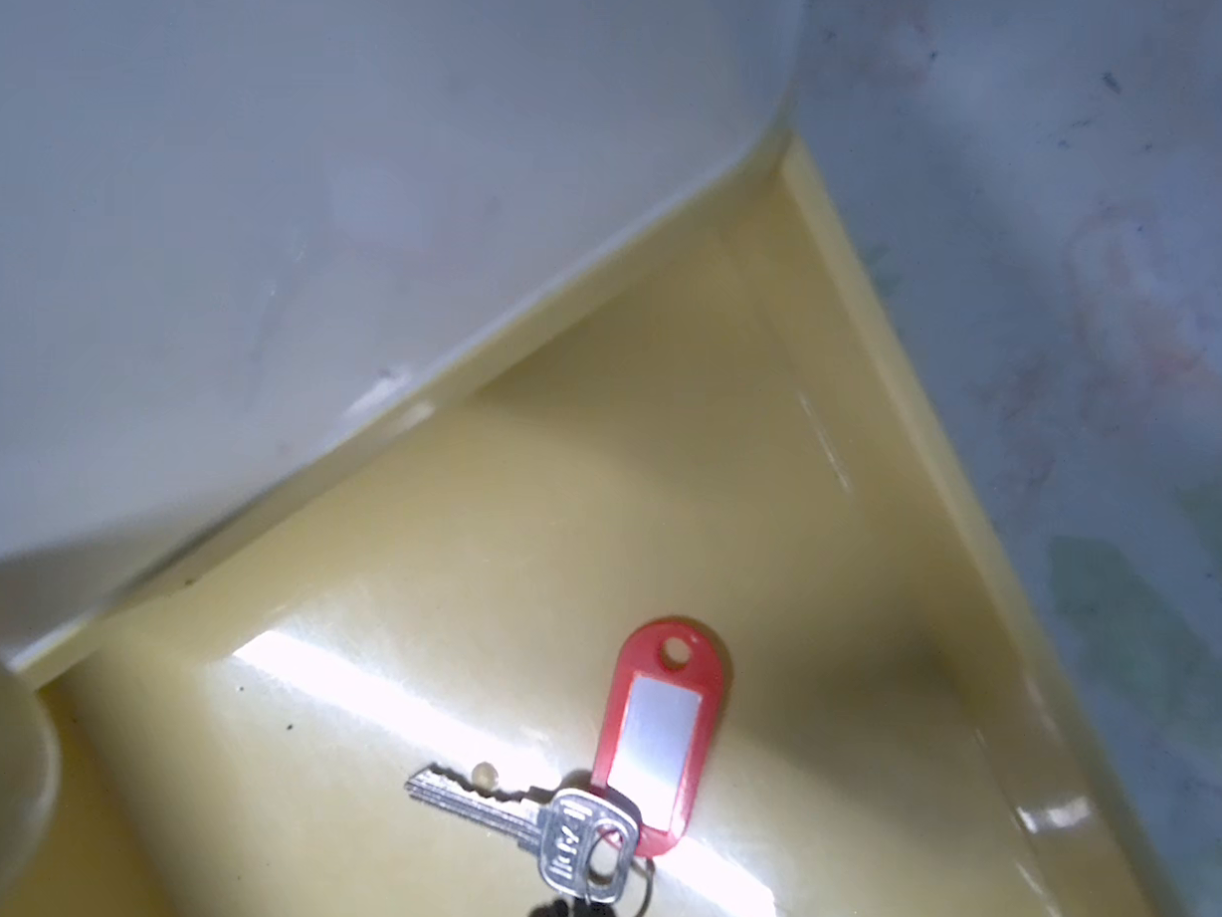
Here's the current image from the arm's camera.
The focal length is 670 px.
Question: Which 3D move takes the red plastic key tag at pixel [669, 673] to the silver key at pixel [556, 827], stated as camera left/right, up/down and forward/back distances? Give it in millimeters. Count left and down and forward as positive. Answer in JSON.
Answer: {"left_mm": 24, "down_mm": 33, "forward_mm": 8}

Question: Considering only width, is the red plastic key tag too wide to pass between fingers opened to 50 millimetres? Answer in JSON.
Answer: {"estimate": false}

